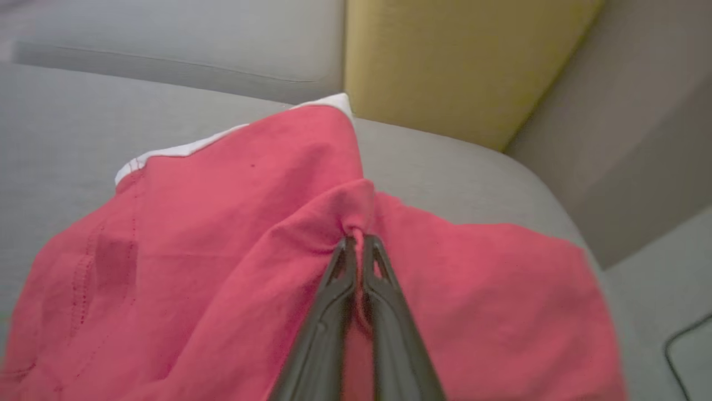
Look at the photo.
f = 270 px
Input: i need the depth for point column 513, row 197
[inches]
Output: That's 13.7in.
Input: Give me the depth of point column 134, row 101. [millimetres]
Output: 294mm from the camera.
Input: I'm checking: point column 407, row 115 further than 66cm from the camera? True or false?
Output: False.
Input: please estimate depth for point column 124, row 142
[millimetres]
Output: 242mm or so.
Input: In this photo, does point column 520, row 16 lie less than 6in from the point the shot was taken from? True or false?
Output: False.
